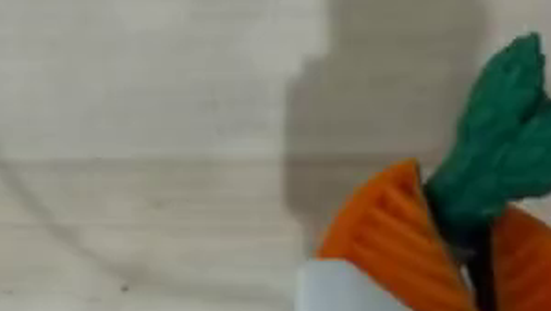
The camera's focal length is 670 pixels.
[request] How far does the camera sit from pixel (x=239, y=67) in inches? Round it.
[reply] 14 in
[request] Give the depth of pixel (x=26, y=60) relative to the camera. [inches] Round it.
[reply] 14 in
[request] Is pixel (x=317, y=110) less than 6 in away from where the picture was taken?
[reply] no
